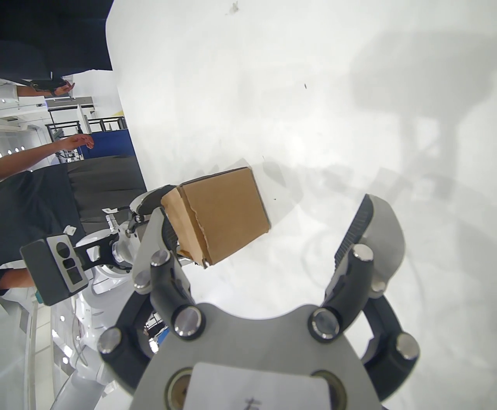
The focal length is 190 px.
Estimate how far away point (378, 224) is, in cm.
7.9
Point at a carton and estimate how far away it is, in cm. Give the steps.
Location: (224, 213)
Edge pixels: (203, 176), (230, 255)
Size in the image = √((230 - 203)² + (255 - 176)²) = 83 px
Real size ≈ 8.4 cm
Depth = focal length · real size / size in the image = 190 · 8.4 / 83 = 19.2 cm
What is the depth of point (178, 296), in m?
0.065
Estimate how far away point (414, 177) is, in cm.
11.5
